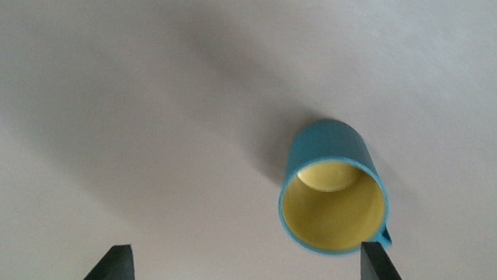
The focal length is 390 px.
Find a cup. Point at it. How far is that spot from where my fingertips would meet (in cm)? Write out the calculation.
Where the fingertips would meet: at (247, 249), depth: about 16.4 cm
Cup: at (333, 195), depth: about 36.5 cm
Ahead = object depth - fingertip depth = 36.5 - 16.4 = 20.1 cm
Right of the fingertips: about 6.8 cm
Down from the fingertips: about 2.2 cm
Straight-line distance = sqrt(ahead^2 + right^2 + down^2) = sqrt(20.1^2 + 6.8^2 + 2.2^2) = 21.3 cm
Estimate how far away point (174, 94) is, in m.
0.37
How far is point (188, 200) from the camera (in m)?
0.41
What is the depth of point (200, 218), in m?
0.41
